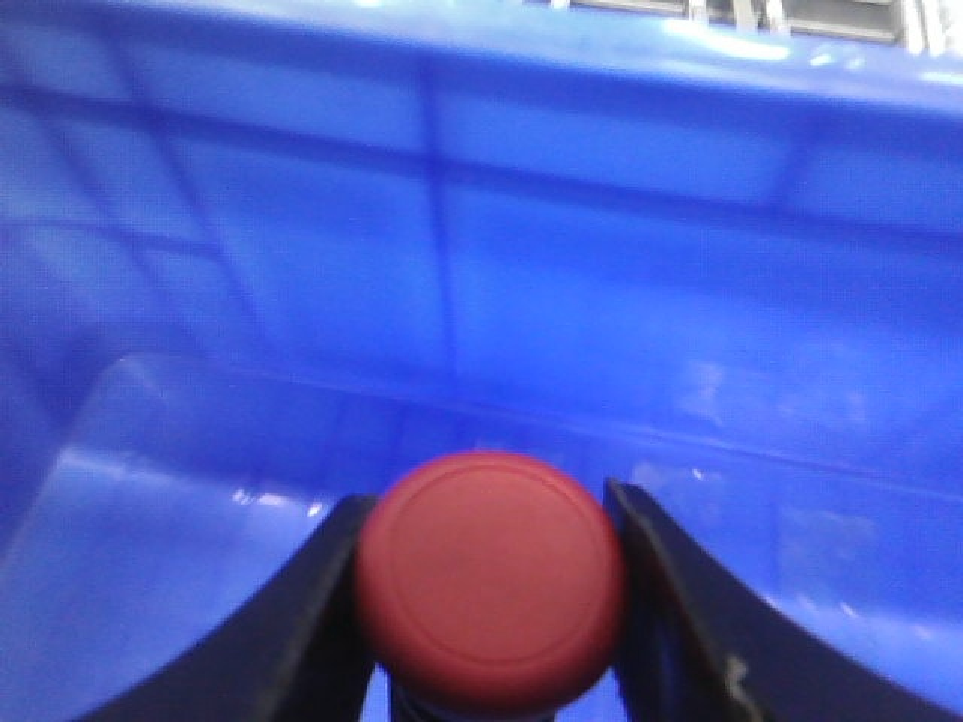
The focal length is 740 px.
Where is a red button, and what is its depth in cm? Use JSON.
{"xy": [489, 579], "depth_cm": 9.4}
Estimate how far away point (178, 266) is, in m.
0.220
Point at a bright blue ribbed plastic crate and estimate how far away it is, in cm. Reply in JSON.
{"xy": [325, 247], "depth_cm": 19.6}
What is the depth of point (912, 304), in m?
0.171
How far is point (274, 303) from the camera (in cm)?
22.8
